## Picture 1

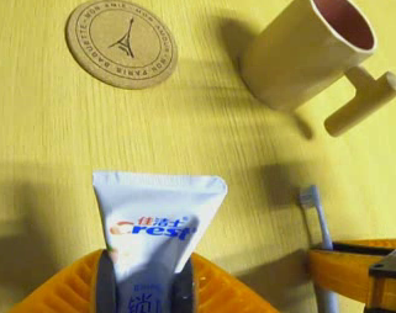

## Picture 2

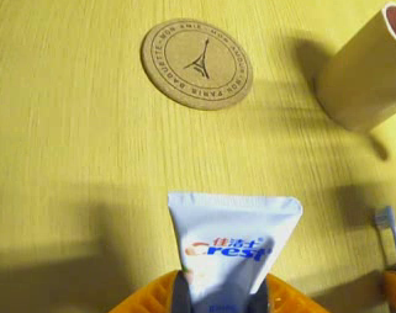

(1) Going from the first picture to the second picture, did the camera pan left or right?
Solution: Left.
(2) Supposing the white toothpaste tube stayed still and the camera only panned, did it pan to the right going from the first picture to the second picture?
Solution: No.
